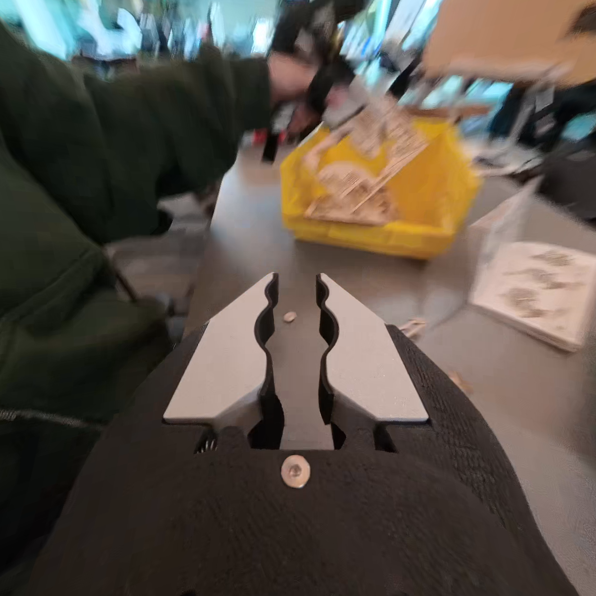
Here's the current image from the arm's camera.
[request] Which of these two is further from the camera: the point at (565, 303), the point at (348, 494)?
Options: the point at (565, 303) | the point at (348, 494)
[reply] the point at (565, 303)
[request] The point at (175, 83) and the point at (348, 50): distance?
Options: 65.0 cm | 350.0 cm | 199.7 cm | 113.9 cm
[reply] 350.0 cm
[request] what depth is the point at (348, 50) at
Options: 269.7 cm | 133.6 cm | 1098.9 cm | 544.4 cm
[reply] 269.7 cm
[request] Checking: how far is the point at (230, 16) from my camera right now?
Options: 371.4 cm | 582.4 cm
[reply] 371.4 cm
[request] How far is the point at (175, 83) from me, looking through this camera?
Options: 54.2 cm | 27.3 cm
[reply] 27.3 cm
[request] Any idea how far the point at (565, 303) is from the point at (303, 68)?
Options: 18.6 cm | 39.7 cm
[reply] 39.7 cm
[request] how far away is the point at (120, 58) from the camera in this shot
Options: 286.9 cm | 140.9 cm
[reply] 286.9 cm
[request] Range to the point at (303, 68)?
Options: 30.7 cm | 44.8 cm
[reply] 30.7 cm
